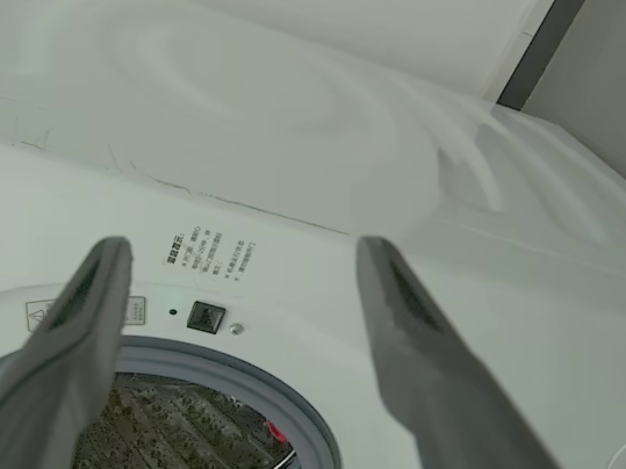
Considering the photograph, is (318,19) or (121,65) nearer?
(121,65)

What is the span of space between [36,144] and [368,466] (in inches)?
14.31

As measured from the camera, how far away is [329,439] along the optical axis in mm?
464

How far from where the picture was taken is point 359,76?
27.15 inches

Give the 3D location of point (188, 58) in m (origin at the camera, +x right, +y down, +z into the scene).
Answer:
(-0.110, -0.156, 0.491)

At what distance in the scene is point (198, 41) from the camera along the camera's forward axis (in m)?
0.548

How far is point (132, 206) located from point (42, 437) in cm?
24.6

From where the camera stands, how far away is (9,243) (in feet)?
1.005

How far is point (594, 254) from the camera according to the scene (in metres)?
0.454

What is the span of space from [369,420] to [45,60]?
1.168 ft

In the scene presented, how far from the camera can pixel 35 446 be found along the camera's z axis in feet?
0.222

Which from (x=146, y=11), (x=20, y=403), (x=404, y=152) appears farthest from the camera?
(x=146, y=11)

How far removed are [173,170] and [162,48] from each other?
0.226 metres

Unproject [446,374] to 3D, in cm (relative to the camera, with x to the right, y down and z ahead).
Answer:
(1.8, 1.9, 8.3)

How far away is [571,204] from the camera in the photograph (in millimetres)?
550

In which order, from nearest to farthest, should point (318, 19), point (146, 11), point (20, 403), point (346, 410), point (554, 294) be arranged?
point (20, 403) → point (554, 294) → point (346, 410) → point (146, 11) → point (318, 19)

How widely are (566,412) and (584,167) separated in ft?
1.206

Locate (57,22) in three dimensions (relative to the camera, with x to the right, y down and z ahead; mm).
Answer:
(-211, -176, 443)

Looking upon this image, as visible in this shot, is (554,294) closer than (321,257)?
No

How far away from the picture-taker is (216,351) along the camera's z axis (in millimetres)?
398

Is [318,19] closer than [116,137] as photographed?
No

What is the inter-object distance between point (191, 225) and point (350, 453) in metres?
0.260

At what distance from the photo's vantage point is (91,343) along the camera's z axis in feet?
0.272
